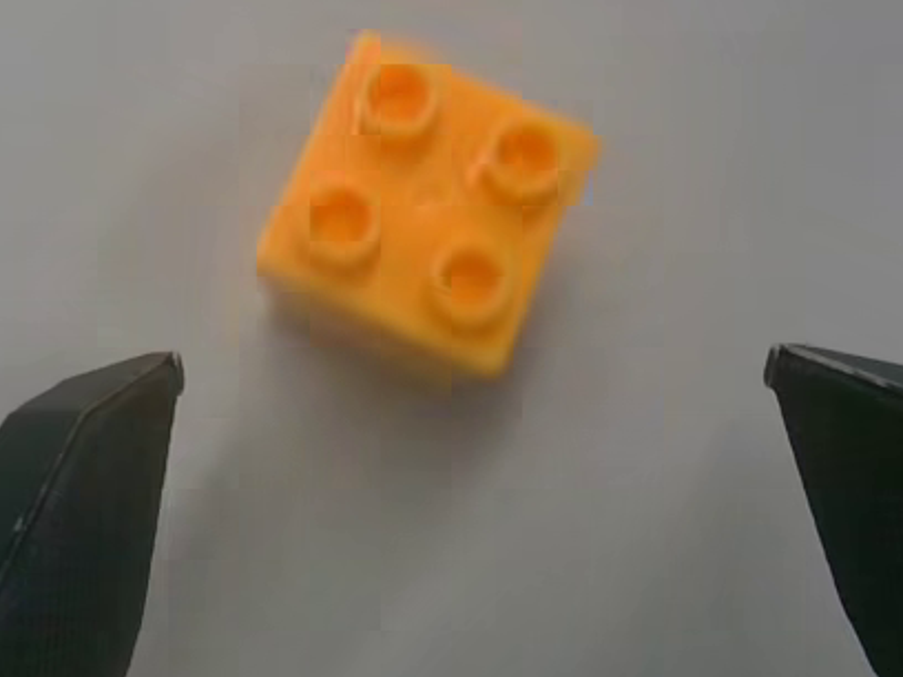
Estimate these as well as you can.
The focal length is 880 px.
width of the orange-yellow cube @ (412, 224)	3.2 centimeters
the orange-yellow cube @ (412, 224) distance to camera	10.6 centimeters
